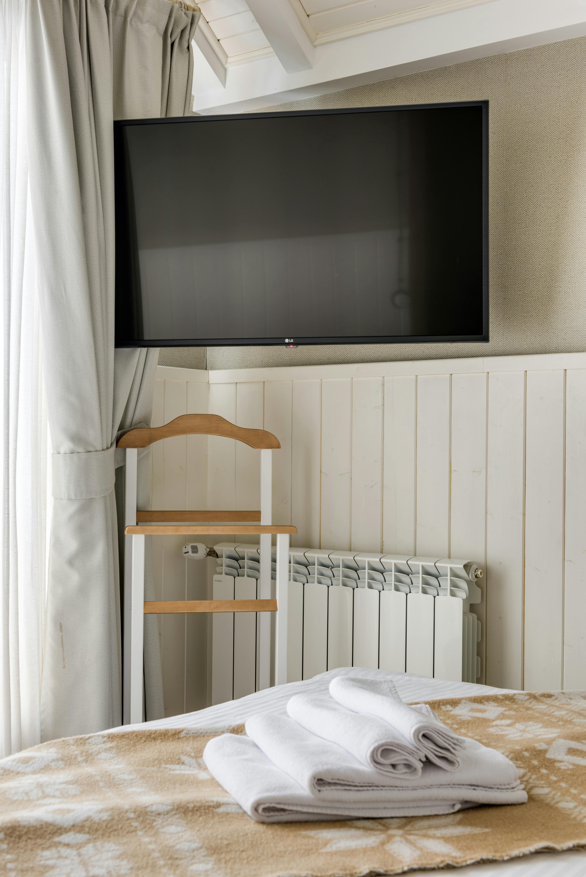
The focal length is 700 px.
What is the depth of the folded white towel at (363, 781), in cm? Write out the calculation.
Endpoints: (251, 739), (518, 775)
Actual span ~ 34.4 cm
Span in pixels = sqrt((518 - 251)**2 + (775 - 739)**2) = 269 px
Distance from the camera = focal length * actual span / span in pixels = 700 * 34.4 / 269 = 89.5 cm
